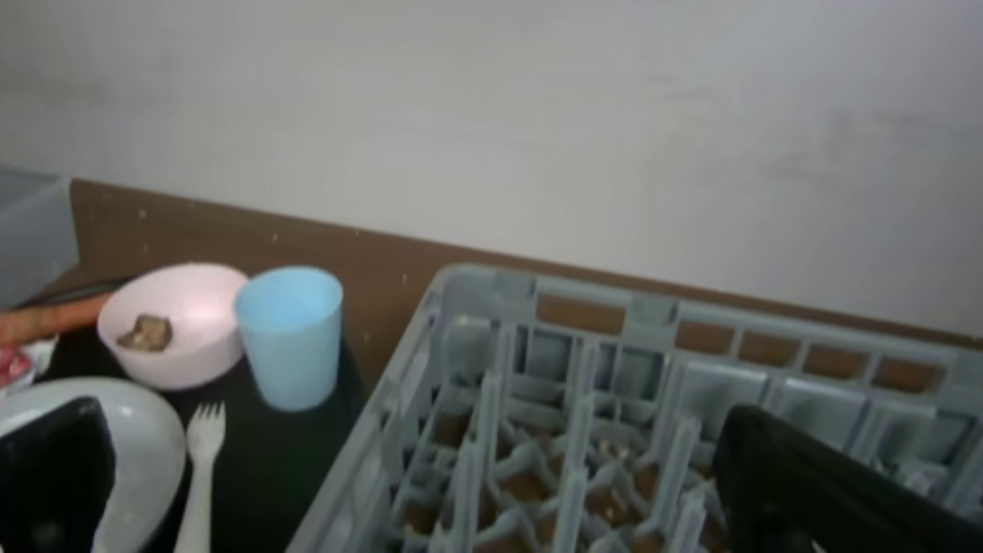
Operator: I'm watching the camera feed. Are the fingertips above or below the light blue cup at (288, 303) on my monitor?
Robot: below
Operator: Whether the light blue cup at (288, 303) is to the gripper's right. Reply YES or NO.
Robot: NO
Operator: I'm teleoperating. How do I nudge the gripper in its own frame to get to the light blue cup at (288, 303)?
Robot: 92 mm left, then 197 mm down, then 333 mm forward
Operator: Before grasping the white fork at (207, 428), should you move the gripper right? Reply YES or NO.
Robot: NO
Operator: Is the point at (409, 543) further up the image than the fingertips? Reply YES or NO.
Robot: NO
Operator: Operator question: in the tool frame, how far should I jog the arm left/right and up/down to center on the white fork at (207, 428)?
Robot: 138 mm left, then 247 mm down
